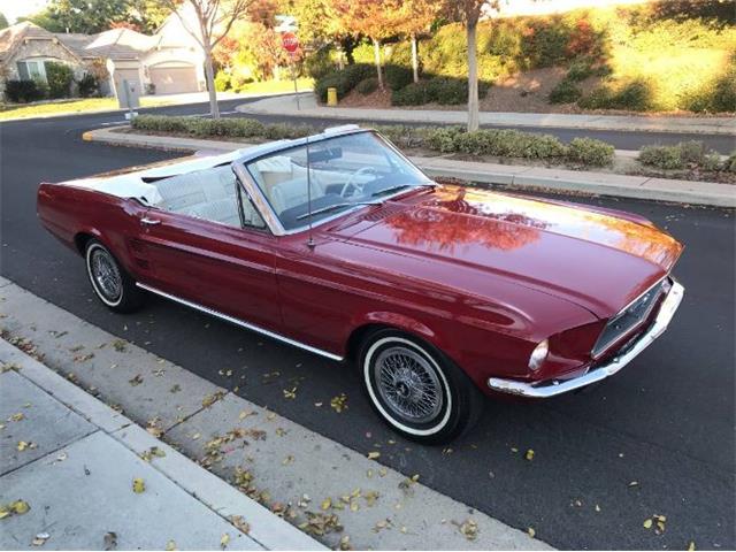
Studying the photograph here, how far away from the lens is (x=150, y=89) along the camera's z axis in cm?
5016

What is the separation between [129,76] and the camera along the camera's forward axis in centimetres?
4878

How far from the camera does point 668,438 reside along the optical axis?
316 cm

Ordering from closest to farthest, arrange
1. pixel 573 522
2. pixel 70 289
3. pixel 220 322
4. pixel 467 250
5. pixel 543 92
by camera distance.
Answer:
pixel 573 522 < pixel 467 250 < pixel 220 322 < pixel 70 289 < pixel 543 92

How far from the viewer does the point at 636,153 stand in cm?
1080

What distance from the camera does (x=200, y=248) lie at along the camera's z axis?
3.98m

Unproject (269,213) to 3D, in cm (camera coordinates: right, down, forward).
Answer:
(-59, -38, 364)

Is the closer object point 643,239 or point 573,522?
point 573,522

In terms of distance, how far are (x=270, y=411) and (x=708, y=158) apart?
7894mm

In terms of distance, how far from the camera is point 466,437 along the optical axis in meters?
3.27

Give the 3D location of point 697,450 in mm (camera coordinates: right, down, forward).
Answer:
(1658, 877, 3053)

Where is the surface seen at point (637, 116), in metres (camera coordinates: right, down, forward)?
(8.19, -4.84, 18.42)

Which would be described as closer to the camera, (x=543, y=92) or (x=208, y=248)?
(x=208, y=248)

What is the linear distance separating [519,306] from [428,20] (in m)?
23.4

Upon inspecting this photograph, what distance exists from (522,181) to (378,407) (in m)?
6.65

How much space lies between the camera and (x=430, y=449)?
126 inches

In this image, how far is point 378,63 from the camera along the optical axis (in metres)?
27.2

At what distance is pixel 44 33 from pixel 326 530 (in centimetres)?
5233

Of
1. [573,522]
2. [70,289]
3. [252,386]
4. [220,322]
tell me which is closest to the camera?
[573,522]

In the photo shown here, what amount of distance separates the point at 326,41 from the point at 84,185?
100ft

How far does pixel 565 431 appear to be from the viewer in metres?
3.28

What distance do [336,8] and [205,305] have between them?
23.2m

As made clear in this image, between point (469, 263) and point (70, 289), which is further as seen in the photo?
point (70, 289)
